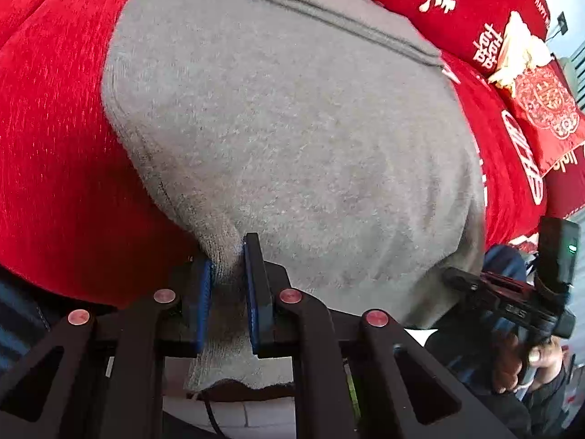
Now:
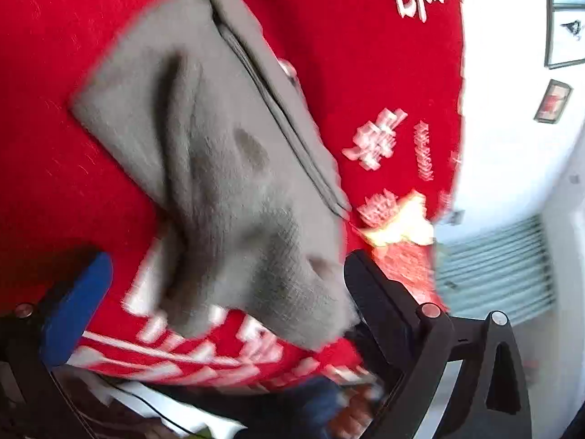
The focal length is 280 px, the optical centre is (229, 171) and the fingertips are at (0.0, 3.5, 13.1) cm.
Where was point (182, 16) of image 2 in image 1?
out of view
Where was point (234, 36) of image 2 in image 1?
out of view
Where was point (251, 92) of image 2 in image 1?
[254, 5]
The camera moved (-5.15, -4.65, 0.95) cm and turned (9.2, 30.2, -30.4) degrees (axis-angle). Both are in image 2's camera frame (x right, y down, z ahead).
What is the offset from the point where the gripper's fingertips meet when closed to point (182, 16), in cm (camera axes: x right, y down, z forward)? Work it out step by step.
Match in image 1: out of view, so can't triangulate
Estimated depth: about 16.4 cm
Right of the camera: about -3.1 cm
Down from the camera: about -10.3 cm
From the fingertips = (right, down, depth) - fingertips = (-3.1, -10.3, 16.4) - (0.0, 3.5, 13.1) = (-3.1, -13.8, 3.3) cm
If I closed now, would that point be between the fingertips? no
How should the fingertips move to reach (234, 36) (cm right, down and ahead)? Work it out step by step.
Match in image 1: out of view, so can't triangulate
Estimated depth: about 22.2 cm
Right of the camera: about 0.4 cm
Down from the camera: about -11.6 cm
From the fingertips = (right, down, depth) - fingertips = (0.4, -11.6, 22.2) - (0.0, 3.5, 13.1) = (0.4, -15.1, 9.1) cm
If I closed now, would that point be between the fingertips? no
